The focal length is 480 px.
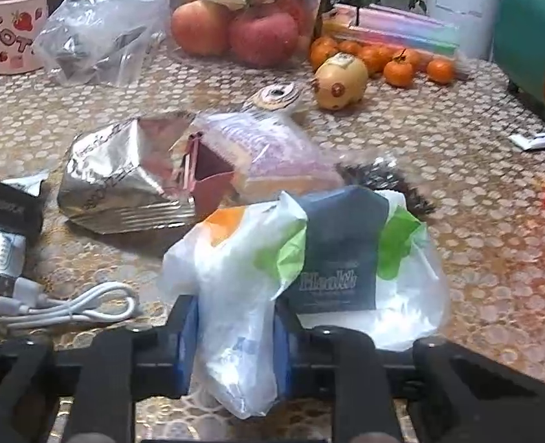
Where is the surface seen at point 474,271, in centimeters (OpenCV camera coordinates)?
(12.0, 3.1, 26.7)

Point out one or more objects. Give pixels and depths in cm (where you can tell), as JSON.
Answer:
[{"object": "white plastic bag", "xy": [246, 271], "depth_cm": 13.5}, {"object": "white USB cable", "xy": [65, 306]}]

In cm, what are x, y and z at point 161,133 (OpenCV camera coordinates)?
(-6.5, -5.2, 27.8)

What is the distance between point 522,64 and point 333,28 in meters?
0.244

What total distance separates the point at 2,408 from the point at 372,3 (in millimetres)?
1710

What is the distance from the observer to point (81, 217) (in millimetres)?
262

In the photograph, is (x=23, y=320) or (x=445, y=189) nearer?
(x=23, y=320)

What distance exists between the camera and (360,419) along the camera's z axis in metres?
0.067

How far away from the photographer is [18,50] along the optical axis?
1.612 feet

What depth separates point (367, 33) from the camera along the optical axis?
56.7 cm

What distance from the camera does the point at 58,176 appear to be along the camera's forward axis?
1.067 feet

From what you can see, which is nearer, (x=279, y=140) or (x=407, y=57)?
(x=279, y=140)

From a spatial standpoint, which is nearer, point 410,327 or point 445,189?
point 410,327

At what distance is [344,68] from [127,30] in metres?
0.241

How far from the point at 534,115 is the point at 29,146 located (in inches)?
20.88

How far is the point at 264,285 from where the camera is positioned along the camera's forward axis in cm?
13.5

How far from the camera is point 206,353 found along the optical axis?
5.24 inches

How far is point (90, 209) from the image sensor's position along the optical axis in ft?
0.845
